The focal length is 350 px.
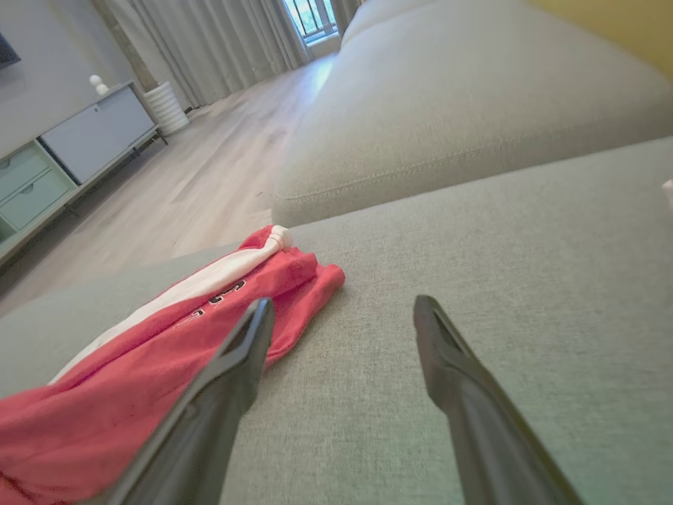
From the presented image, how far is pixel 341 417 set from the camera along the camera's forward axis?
16.4 centimetres

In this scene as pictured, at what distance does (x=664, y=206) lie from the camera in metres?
0.20

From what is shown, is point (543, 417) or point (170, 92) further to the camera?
point (170, 92)

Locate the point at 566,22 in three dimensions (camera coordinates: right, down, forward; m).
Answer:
(0.399, -0.399, 0.609)

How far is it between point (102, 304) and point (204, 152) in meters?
2.06

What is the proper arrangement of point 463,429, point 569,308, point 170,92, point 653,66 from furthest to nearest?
point 170,92
point 653,66
point 569,308
point 463,429

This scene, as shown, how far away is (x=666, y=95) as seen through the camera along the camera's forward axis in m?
0.38

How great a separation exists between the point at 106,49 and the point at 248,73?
1.17m

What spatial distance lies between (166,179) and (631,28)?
6.995 feet

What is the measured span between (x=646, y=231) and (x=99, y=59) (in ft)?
11.70

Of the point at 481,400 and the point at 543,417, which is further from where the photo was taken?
the point at 543,417

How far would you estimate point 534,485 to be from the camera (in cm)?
5.2

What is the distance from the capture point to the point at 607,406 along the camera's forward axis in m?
0.13

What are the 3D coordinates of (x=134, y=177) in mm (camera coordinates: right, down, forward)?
(-1365, -504, 2373)

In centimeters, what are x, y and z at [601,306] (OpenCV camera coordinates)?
(13.0, 2.6, 16.4)

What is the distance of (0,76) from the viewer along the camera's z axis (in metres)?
2.03

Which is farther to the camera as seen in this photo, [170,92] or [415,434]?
[170,92]

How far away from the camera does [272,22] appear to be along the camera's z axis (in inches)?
123.54

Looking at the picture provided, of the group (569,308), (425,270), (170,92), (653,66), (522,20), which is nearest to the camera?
(569,308)

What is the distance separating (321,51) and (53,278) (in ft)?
9.34

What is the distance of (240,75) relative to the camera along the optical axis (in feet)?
11.30

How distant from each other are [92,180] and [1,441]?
244.1cm

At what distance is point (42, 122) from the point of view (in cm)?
221.6
